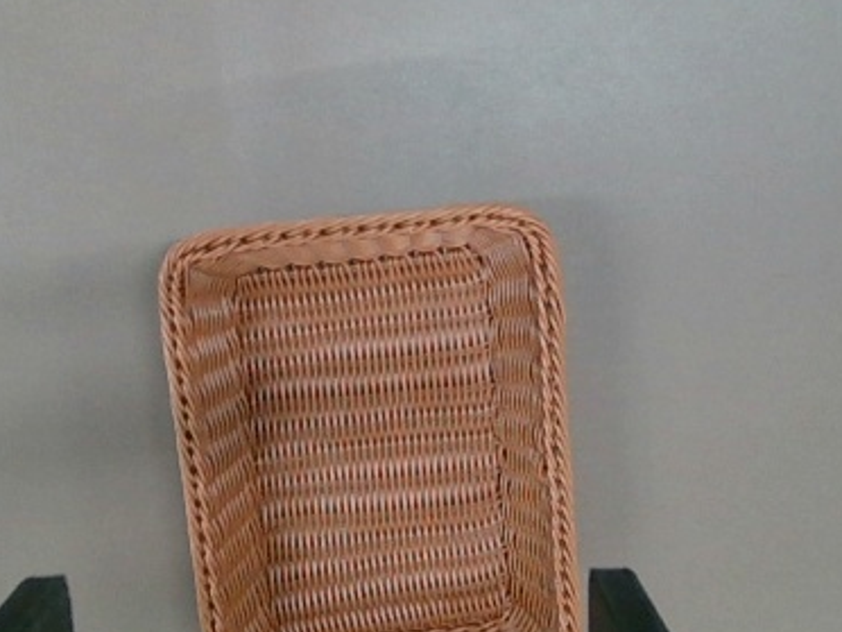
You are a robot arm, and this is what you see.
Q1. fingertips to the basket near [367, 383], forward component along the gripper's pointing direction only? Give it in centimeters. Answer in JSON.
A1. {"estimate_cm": 42.7}

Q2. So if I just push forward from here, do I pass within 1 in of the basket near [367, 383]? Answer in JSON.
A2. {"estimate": false}

